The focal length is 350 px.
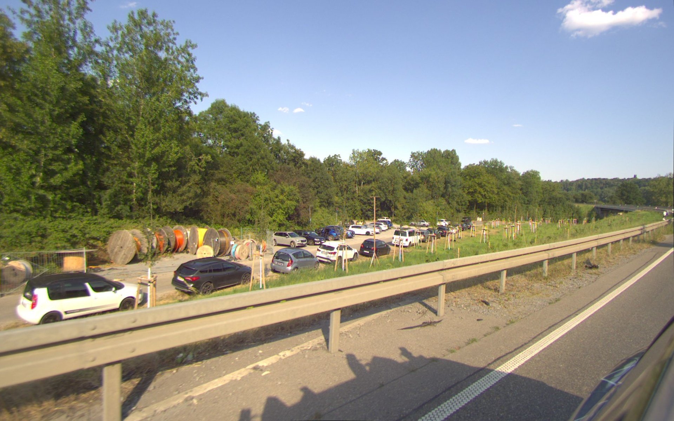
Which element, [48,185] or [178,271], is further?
[48,185]

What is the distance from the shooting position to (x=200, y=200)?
3808 centimetres

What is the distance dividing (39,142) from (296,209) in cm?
2721

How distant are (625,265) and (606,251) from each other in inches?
122

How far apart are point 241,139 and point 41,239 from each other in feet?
97.7

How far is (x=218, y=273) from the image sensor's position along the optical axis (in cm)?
1804

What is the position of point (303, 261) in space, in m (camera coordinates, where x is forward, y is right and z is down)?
(22.86, -1.89, 3.45)

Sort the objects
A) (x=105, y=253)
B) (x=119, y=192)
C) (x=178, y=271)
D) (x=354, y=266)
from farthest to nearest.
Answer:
(x=119, y=192) > (x=105, y=253) > (x=354, y=266) > (x=178, y=271)

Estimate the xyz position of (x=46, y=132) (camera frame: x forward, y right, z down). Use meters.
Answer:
(25.53, -20.98, -5.25)

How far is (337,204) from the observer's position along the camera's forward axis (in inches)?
2942

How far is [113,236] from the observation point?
2486cm

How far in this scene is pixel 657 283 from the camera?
23.0 ft

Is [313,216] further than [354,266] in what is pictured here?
Yes

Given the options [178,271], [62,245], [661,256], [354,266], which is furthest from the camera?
[62,245]

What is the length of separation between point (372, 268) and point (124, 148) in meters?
25.6

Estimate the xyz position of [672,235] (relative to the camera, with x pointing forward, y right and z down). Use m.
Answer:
(18.73, 18.26, 1.50)

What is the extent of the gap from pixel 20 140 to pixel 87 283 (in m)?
17.2

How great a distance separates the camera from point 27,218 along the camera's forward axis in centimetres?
2449

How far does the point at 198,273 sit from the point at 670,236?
2429 centimetres

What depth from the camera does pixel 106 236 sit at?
2585 cm

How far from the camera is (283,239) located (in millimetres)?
36394

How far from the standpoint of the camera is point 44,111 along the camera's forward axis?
24.3m
